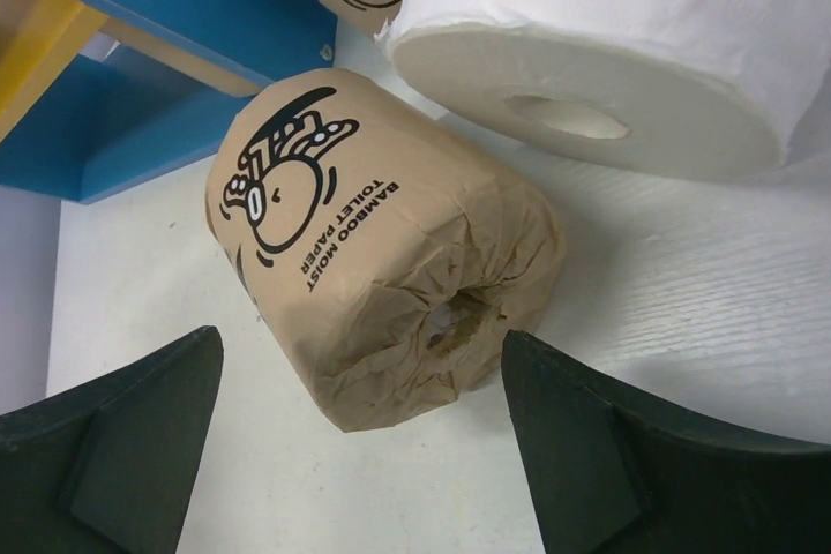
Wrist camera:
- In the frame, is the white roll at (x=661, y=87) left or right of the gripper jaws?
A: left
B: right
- B
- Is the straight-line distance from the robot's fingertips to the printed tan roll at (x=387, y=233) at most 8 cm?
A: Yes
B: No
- A
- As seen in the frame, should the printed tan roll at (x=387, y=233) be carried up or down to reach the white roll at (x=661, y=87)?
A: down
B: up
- B
